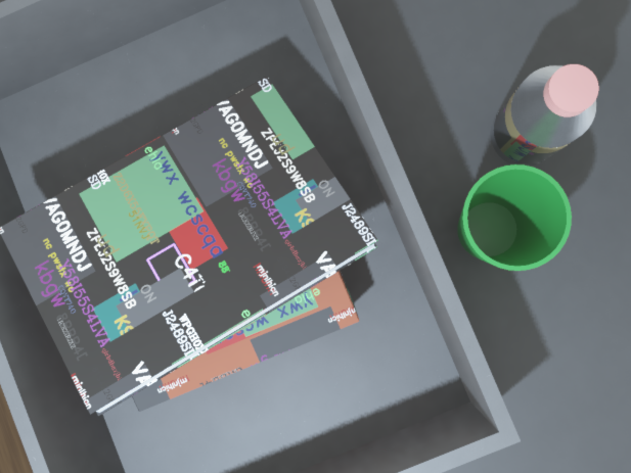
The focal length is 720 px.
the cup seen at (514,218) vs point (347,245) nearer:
Point (347,245)
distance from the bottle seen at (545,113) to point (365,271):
188 mm
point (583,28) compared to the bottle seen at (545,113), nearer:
The bottle seen at (545,113)
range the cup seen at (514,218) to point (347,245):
167 mm
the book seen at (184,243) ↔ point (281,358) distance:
147 mm
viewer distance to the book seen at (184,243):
483 mm
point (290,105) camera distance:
591 mm
